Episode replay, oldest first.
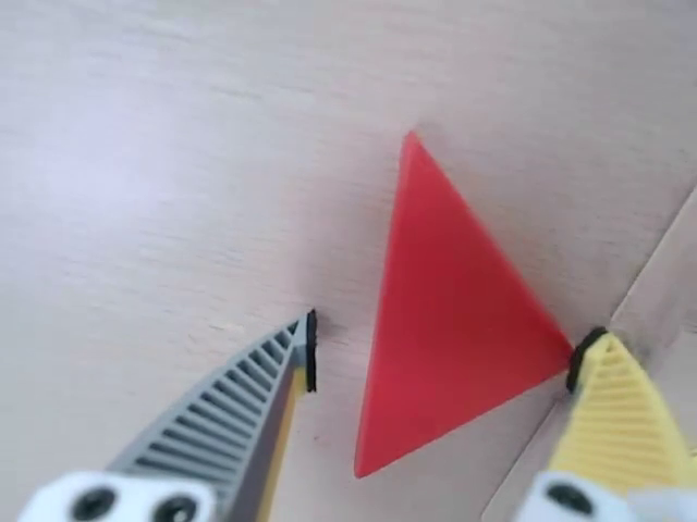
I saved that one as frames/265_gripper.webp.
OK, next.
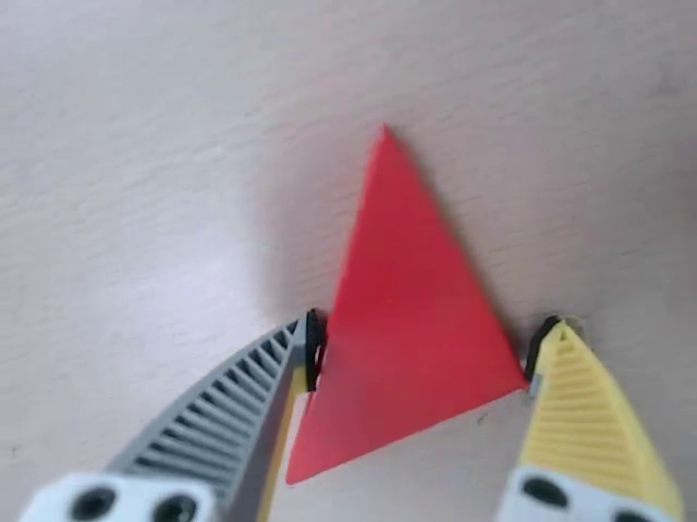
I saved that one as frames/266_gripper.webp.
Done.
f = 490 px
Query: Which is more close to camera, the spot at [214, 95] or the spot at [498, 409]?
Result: spot at [214, 95]
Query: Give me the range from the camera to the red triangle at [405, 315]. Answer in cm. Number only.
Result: 11.8
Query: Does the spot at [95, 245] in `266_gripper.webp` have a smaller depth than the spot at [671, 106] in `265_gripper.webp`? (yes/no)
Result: no
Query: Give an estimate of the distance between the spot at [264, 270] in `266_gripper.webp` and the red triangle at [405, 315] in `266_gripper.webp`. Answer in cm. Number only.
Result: 3.6
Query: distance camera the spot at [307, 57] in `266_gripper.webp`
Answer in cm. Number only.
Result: 10.1
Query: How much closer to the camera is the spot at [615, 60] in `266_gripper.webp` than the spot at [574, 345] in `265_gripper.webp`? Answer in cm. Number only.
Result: 2.7
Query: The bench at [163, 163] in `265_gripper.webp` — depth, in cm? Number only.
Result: 10.9
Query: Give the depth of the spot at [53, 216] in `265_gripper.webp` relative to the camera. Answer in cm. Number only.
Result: 11.5
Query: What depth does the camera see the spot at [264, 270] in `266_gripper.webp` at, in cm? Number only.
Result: 12.0
